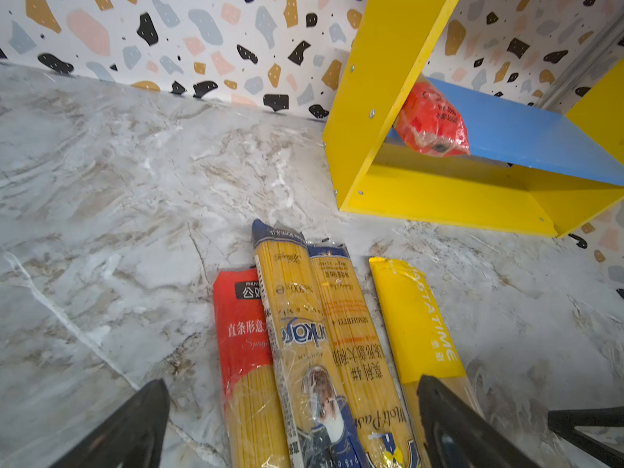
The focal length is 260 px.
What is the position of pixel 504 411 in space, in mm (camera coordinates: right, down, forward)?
(230, 199, 320)

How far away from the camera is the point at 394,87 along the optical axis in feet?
1.05

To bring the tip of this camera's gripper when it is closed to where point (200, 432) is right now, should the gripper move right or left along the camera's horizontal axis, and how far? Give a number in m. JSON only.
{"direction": "left", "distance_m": 0.092}

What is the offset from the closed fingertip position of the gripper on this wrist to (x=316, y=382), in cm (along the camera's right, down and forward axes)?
(1.0, 6.7, 13.4)

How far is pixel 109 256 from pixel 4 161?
195 mm

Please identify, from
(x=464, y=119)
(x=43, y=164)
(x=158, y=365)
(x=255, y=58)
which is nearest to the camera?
(x=158, y=365)

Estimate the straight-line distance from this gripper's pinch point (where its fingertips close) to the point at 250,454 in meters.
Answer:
0.15

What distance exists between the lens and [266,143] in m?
0.49

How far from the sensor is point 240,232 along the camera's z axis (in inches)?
14.00

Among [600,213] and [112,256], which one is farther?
[600,213]

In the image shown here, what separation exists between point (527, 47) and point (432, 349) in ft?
2.21

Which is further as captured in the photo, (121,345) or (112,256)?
(112,256)

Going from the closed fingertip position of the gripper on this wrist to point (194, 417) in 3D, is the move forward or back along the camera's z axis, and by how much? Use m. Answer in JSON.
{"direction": "forward", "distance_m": 0.131}

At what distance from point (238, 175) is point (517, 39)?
647mm

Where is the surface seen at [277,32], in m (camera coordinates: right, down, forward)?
(-0.065, -0.344, 0.497)

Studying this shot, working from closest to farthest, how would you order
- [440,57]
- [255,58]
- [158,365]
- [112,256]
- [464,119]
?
[158,365]
[112,256]
[464,119]
[255,58]
[440,57]

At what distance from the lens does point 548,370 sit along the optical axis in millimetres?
377

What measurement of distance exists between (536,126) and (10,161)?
2.657 feet

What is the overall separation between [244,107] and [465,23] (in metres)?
0.46

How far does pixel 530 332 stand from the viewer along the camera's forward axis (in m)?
0.41

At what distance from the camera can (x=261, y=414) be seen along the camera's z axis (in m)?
0.21

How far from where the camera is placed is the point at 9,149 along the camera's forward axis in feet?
1.06

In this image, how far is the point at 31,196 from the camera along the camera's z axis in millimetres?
295

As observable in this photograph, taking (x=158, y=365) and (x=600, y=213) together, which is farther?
(x=600, y=213)

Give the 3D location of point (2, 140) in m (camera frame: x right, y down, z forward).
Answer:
(-0.411, -0.116, 0.327)

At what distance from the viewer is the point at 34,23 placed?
16.13 inches

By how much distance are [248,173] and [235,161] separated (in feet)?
0.11
